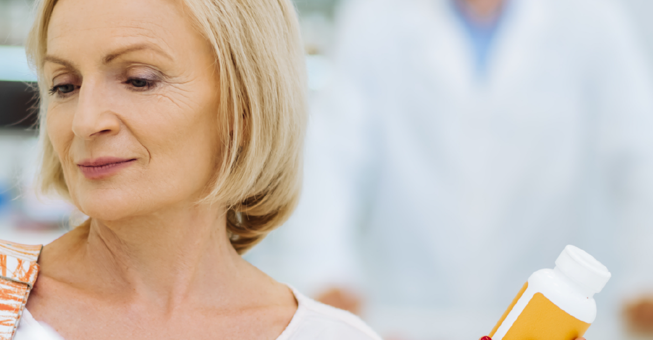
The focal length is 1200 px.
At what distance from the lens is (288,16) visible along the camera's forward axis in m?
1.42

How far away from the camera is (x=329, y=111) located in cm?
324

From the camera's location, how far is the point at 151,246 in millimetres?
1379

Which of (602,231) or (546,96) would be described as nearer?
(546,96)

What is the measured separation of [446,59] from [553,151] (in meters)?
0.38

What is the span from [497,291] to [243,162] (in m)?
2.06

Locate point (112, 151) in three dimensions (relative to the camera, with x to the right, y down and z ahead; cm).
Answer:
(-23, -2, 129)

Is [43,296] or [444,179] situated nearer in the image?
[43,296]

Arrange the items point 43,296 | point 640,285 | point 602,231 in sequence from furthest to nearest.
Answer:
point 602,231 > point 640,285 > point 43,296

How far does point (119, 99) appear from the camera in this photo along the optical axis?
1.30 meters

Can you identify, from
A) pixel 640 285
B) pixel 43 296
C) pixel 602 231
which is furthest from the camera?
pixel 602 231

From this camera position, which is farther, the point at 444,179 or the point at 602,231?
the point at 602,231

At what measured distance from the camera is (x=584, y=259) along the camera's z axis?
3.49ft

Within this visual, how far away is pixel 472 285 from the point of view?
3332 mm

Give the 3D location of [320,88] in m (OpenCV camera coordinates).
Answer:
(-0.02, -0.31, 4.55)

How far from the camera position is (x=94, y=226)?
1409 millimetres

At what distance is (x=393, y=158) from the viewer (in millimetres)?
3317

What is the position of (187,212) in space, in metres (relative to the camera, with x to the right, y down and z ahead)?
(-0.16, 0.05, 1.40)

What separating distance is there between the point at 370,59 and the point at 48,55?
205 centimetres

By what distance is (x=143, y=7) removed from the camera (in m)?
1.31

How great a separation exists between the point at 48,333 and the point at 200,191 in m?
0.66

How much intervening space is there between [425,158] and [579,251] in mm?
2271

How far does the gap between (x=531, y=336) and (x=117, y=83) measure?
0.52 meters
